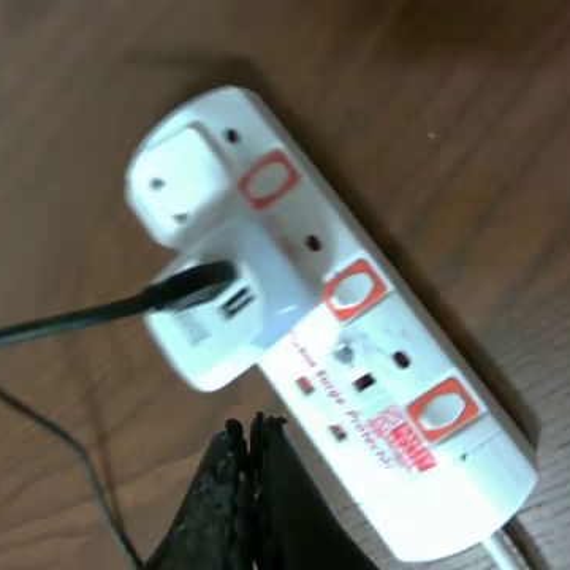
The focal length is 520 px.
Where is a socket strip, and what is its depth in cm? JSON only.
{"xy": [425, 450], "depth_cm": 19.1}
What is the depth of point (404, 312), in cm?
19.2
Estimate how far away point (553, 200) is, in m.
0.181
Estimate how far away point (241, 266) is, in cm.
17.6
